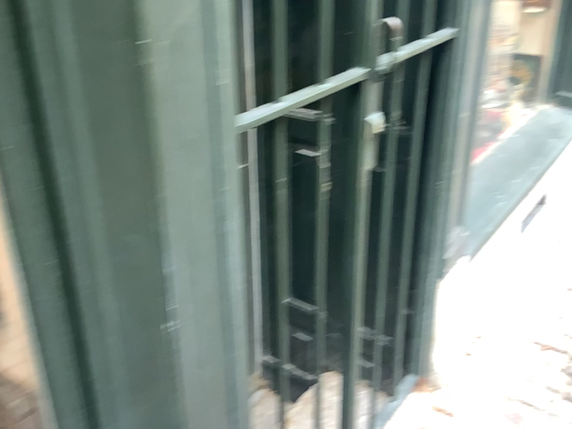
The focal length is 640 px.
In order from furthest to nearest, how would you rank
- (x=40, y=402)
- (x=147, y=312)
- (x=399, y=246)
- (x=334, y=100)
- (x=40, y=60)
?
(x=399, y=246) > (x=334, y=100) > (x=40, y=402) > (x=147, y=312) > (x=40, y=60)

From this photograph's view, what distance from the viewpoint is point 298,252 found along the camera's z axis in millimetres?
1243

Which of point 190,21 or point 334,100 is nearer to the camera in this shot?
point 190,21

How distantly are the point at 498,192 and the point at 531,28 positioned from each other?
1142 millimetres

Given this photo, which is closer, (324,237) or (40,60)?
(40,60)

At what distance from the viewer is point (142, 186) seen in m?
0.77

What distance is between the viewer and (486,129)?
117 inches

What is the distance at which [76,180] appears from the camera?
809mm

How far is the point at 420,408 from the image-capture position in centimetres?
192

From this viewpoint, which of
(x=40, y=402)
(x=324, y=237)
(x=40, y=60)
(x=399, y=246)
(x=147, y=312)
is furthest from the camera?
(x=399, y=246)

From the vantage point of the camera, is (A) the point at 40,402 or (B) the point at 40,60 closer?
(B) the point at 40,60

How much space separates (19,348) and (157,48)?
55cm

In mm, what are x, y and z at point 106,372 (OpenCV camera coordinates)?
(-268, 236, 945)

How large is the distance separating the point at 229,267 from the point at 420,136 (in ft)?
2.80

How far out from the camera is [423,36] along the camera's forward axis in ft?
4.88

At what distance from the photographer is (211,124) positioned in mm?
840

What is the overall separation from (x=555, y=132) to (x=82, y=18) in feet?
8.40

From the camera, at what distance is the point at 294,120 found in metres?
1.11

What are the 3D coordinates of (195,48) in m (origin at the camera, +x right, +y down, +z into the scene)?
(-0.11, -0.20, 0.79)

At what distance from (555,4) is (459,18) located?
5.77 ft

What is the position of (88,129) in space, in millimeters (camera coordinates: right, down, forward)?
(-240, -103, 771)

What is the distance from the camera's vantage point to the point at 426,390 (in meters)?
1.98

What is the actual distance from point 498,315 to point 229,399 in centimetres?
156
